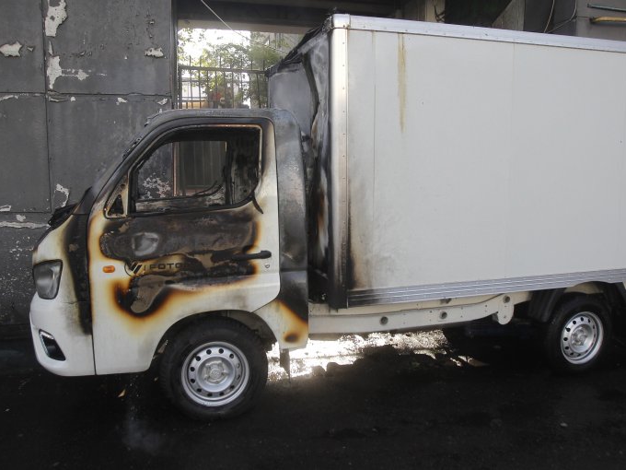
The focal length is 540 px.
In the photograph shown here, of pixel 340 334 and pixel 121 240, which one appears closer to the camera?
pixel 121 240

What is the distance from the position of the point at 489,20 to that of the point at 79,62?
6191mm

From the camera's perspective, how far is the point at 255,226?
13.0ft

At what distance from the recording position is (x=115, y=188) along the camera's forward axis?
3.81 m

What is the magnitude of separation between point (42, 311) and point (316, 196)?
2.13 m

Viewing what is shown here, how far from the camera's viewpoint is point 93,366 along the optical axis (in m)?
3.87

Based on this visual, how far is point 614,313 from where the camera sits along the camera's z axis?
5313 millimetres

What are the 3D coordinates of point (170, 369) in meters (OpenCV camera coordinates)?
(-1.04, 0.98, 3.97)

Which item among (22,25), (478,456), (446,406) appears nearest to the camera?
(478,456)

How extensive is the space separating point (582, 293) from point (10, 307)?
20.6 ft

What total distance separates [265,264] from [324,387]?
1.48 m

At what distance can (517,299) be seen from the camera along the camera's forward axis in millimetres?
4840

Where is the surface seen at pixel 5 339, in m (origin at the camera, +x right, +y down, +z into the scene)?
(-3.59, 1.22, 6.37)

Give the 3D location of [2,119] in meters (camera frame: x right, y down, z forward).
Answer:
(-3.56, -1.33, 6.26)

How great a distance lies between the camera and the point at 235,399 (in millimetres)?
4140

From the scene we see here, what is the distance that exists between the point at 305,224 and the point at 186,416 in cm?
170

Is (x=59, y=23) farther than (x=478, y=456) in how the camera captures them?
Yes

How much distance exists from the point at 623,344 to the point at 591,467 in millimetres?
2262

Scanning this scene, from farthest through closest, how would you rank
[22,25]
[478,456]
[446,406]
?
[22,25]
[446,406]
[478,456]

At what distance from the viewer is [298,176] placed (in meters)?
4.02

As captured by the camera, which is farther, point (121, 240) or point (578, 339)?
point (578, 339)

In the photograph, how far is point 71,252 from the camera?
3781 millimetres

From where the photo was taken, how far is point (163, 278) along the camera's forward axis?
3.86 m
